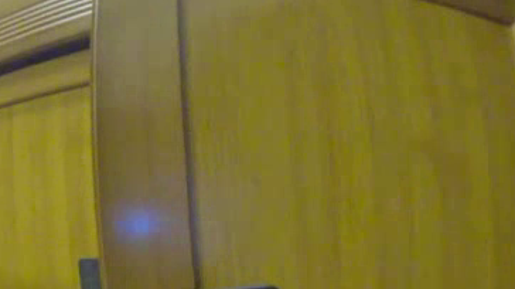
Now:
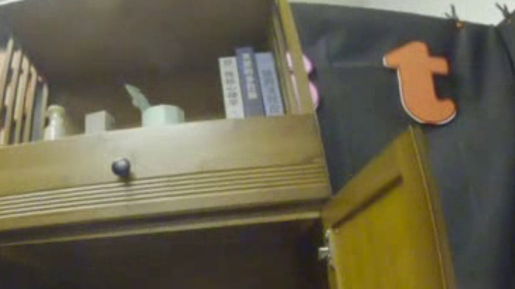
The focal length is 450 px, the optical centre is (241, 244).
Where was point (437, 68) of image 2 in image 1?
out of view
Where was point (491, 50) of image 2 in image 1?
out of view
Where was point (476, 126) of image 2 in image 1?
out of view
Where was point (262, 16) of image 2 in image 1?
out of view
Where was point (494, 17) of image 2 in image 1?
out of view
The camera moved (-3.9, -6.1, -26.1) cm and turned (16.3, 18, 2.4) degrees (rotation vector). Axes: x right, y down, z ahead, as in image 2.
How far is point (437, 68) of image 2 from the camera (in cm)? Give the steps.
Match in image 1: out of view, so can't triangulate
Depth by eye ≈ 107.3 cm
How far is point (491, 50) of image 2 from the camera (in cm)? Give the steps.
Match in image 1: out of view, so can't triangulate
Depth by eye ≈ 109.2 cm
